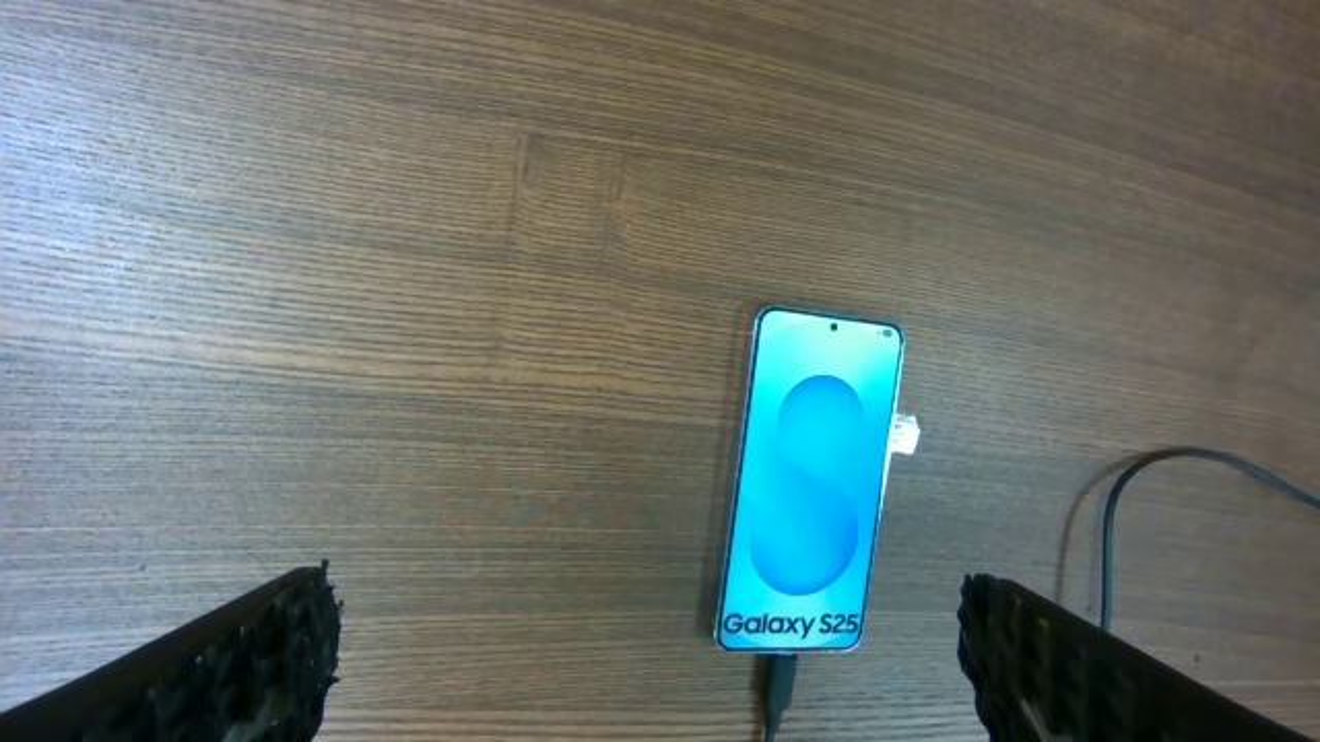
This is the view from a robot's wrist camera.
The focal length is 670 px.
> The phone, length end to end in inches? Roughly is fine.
6 in
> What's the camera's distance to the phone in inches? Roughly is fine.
11 in
